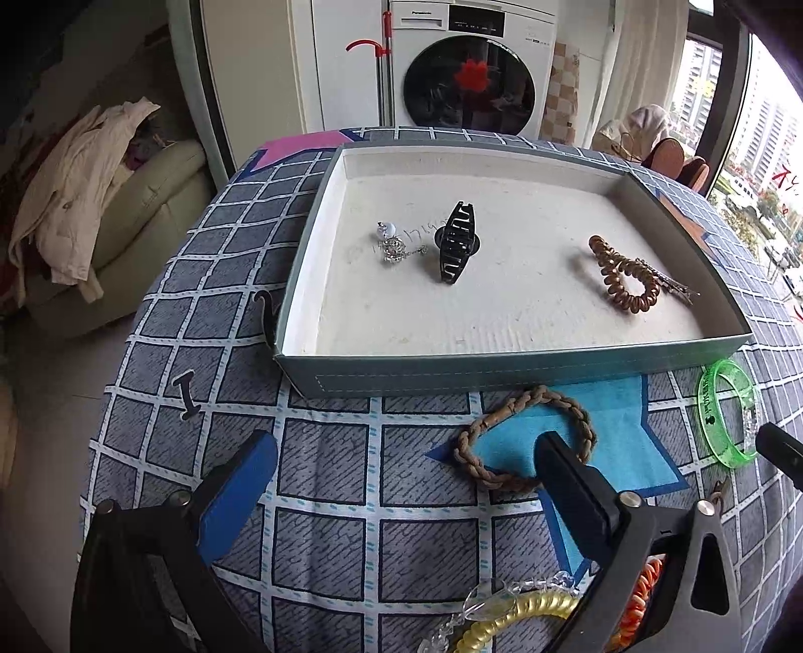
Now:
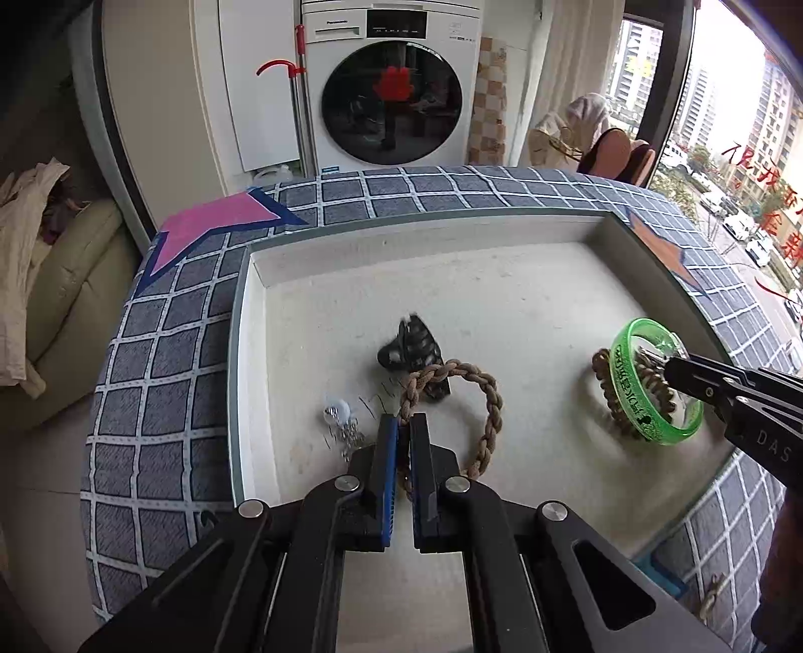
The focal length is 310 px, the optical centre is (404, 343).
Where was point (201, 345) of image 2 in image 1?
[290, 205]
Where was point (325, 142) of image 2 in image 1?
[405, 121]
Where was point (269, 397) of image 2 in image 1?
[338, 227]
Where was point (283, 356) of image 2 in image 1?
[353, 209]
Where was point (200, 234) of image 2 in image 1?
[296, 151]
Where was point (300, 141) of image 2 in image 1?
[381, 118]
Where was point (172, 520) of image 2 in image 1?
[227, 300]
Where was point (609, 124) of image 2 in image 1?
[666, 135]
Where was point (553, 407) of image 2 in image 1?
[551, 265]
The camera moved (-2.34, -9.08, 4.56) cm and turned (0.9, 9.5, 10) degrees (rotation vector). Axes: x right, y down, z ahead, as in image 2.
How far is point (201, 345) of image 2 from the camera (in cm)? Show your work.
Same point in image 1: (290, 205)
Lens distortion: too large to triangulate
Depth ≈ 16.2 cm
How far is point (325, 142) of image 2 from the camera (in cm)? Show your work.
Same point in image 1: (405, 121)
Lens distortion: too large to triangulate
Depth ≈ 88.6 cm
